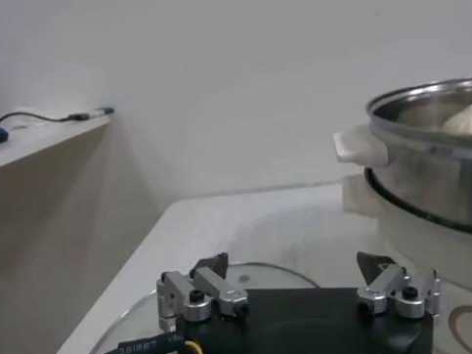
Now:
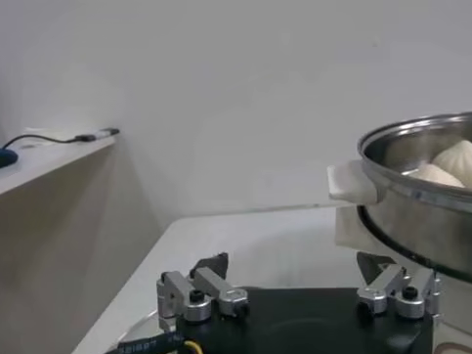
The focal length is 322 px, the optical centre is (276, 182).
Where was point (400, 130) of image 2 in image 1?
[409, 96]
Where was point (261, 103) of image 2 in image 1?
[260, 77]
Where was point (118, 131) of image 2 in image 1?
[113, 111]
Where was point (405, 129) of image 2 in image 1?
[414, 95]
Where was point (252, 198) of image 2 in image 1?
[252, 177]
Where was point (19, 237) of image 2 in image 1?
[15, 222]
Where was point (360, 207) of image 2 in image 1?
[368, 171]
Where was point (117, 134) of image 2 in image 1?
[112, 113]
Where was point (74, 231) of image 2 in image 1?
[71, 215]
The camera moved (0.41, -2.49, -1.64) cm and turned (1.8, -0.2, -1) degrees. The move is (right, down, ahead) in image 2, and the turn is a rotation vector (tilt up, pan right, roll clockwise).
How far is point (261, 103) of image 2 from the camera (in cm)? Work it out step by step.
Match in image 1: (260, 77)
Lens distortion: small
With the camera's turn undone = (260, 77) rotated by (-1.8, 0.2, 1) degrees = (263, 88)
Parallax in y = 88 - 103 = -15 px
Pixels from centre = 88 - 182 = -94 px
Depth = (focal length * move down - pixels from centre * move ahead) / parallax = (322 * (-2.49) - (-94) * (-1.64)) / (-15) = (-801.78 - 154.16) / (-15) = -955.94 / (-15) = 63.7 cm
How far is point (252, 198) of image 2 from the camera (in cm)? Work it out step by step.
Match in image 1: (252, 177)
Lens distortion: small
With the camera's turn undone = (252, 177) rotated by (-1.8, 0.2, 1) degrees = (253, 187)
Parallax in y = 187 - 198 = -11 px
Pixels from centre = 187 - 182 = 5 px
Depth = (focal length * move down - pixels from centre * move ahead) / parallax = (322 * (-2.49) - 5 * (-1.64)) / (-11) = (-801.78 - (-8.2)) / (-11) = -793.58 / (-11) = 72.1 cm
